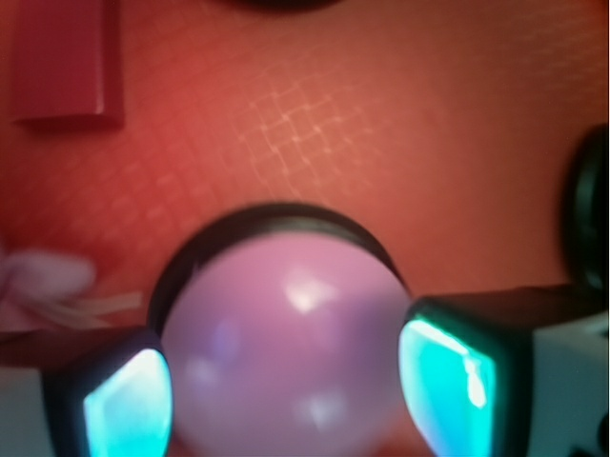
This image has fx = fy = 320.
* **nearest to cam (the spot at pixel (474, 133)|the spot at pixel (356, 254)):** The spot at pixel (356, 254).
